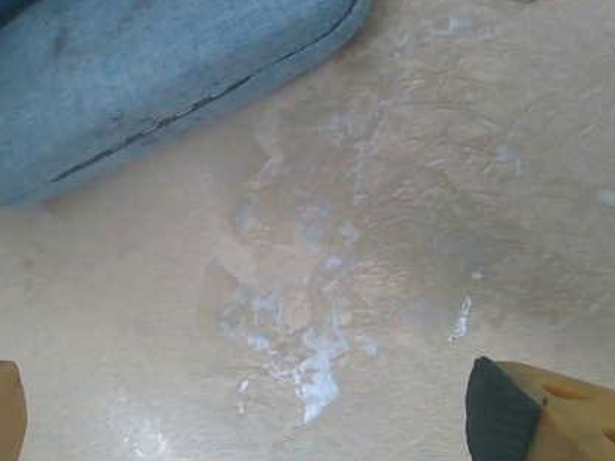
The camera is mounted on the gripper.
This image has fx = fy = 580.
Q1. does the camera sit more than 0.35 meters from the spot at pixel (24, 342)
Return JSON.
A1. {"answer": false}

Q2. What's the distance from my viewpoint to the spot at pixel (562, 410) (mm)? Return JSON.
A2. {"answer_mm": 79}

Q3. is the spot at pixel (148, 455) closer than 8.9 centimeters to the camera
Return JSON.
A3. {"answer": false}

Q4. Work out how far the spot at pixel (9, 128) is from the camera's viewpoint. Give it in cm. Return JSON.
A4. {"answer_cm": 17.2}

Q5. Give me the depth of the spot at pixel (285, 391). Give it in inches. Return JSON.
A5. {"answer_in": 6.8}

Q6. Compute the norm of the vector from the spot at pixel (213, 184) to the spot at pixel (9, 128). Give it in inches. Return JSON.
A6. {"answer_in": 2.6}

